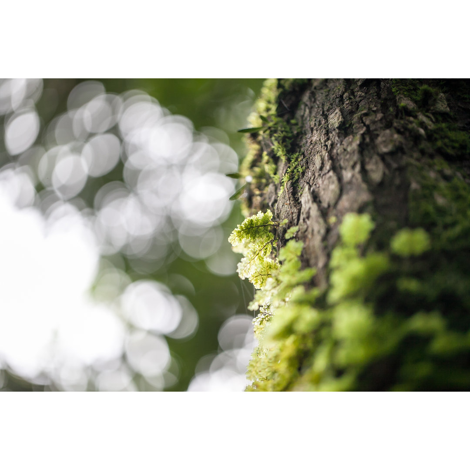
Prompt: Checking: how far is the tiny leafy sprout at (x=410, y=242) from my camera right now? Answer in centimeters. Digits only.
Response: 17.0

